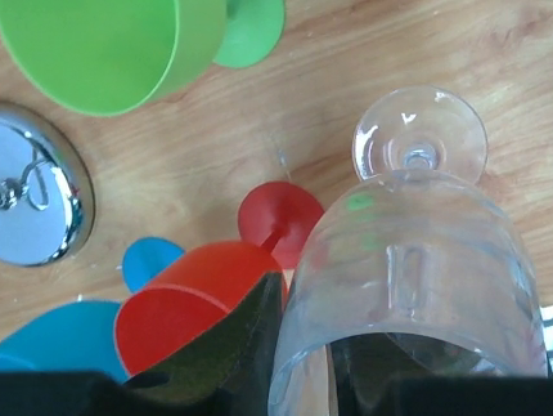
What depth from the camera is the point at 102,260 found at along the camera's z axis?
0.470 metres

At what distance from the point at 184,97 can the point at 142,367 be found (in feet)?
0.669

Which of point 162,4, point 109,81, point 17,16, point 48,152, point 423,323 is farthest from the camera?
point 48,152

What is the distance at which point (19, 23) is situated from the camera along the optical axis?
0.739 ft

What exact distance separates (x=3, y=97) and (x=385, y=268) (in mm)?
418

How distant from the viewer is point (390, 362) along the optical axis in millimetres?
82

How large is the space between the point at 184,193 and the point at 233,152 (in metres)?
0.058

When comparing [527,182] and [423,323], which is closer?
[423,323]

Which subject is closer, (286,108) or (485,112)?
(485,112)

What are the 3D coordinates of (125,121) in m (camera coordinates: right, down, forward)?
(-0.119, -0.068, 0.412)

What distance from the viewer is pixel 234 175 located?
40.1 cm

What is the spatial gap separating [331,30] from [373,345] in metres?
0.291

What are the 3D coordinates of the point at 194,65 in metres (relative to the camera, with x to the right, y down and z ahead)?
(-0.036, -0.064, 0.233)

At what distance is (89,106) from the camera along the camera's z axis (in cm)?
22.6

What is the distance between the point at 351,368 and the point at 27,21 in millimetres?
219

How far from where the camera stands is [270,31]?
35.0 centimetres

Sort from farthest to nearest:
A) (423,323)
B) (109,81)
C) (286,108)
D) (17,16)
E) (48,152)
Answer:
(48,152) > (286,108) > (109,81) > (17,16) > (423,323)

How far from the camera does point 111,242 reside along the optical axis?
0.460 m

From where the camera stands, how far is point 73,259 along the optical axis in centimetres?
47.9

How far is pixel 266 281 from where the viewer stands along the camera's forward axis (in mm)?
139

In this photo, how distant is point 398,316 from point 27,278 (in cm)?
48.2

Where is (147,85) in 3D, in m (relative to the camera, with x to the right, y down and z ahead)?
(-0.063, -0.060, 0.254)

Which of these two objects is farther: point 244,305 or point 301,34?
point 301,34
